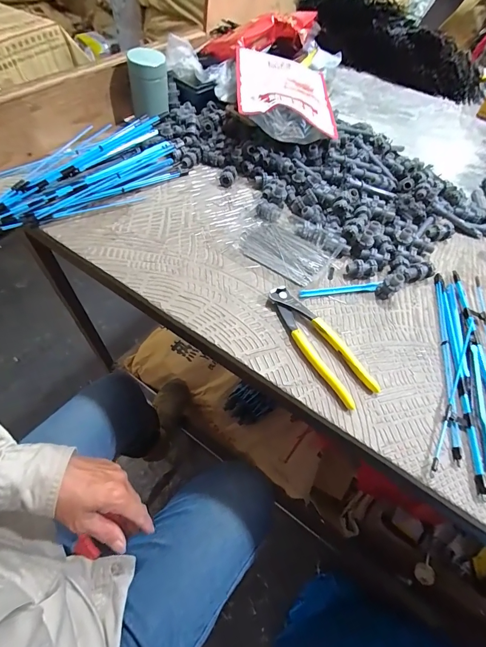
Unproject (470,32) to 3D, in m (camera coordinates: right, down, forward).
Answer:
(1.132, -1.449, 1.635)

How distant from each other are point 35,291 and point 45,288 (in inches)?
1.52

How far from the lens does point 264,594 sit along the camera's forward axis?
2.706 feet

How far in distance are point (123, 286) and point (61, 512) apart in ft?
0.84

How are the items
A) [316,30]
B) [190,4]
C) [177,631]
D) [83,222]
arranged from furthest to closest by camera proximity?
[190,4], [316,30], [83,222], [177,631]

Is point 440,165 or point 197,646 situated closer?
point 197,646

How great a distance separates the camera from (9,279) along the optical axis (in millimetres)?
1278

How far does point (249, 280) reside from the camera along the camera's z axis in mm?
438

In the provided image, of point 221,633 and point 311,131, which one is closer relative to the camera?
point 311,131

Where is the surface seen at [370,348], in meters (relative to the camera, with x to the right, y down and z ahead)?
(0.153, 0.030, 0.394)

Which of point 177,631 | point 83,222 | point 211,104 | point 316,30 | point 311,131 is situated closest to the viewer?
point 177,631

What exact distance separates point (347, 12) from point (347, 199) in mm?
639

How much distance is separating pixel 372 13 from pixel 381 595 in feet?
4.45

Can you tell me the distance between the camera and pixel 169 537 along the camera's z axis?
442 millimetres

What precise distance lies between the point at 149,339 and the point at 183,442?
13.33 inches

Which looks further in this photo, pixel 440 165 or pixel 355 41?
pixel 355 41

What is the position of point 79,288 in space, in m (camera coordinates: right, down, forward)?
(-0.679, -0.144, 1.370)

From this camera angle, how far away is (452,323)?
1.367 ft

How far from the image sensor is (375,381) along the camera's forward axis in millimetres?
362

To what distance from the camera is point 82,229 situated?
465 mm

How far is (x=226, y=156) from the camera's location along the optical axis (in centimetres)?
56.7

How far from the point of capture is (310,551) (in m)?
0.85

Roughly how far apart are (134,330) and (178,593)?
0.93 metres
